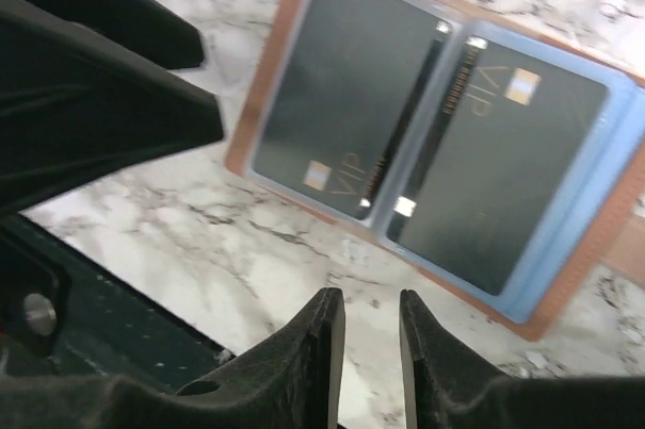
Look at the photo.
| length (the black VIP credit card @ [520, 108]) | 0.085 m |
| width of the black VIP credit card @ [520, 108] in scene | 0.052 m |
